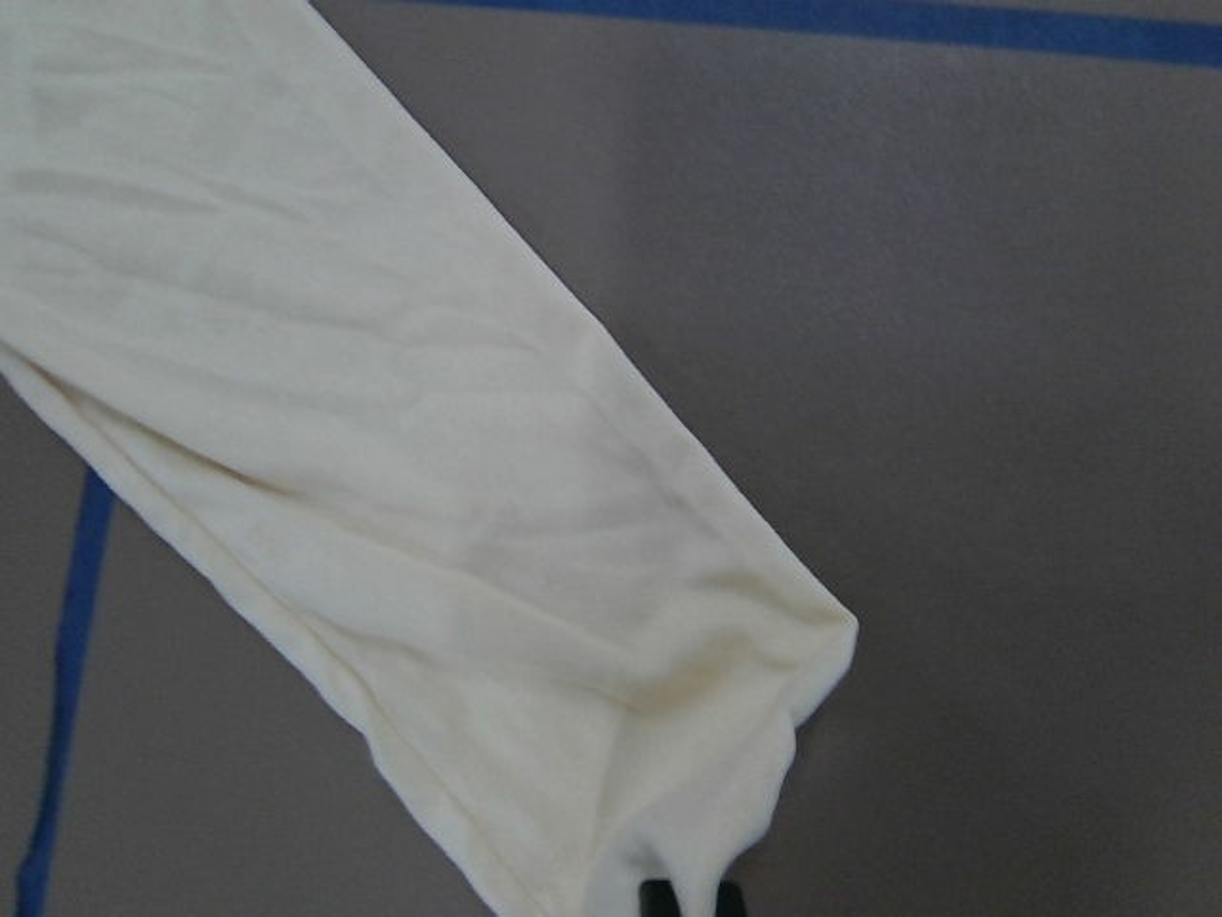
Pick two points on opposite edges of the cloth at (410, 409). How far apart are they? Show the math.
Physical size ≈ 12.2 cm
Endpoints: (217, 587), (555, 277)
Size in pixels = √((555 - 217)² + (587 - 277)²) = 459 px
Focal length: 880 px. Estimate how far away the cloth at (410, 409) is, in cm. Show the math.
Depth = focal length · physical size / size in pixels = 880 · 12.2 / 459 = 23.4 cm
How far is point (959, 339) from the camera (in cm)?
21.1
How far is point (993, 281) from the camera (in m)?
0.210
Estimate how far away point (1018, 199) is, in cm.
21.0
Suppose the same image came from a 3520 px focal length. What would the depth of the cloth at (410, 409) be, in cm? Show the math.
Depth = focal length · physical size / size in pixels = 3520 · 12.2 / 459 = 93.6 cm
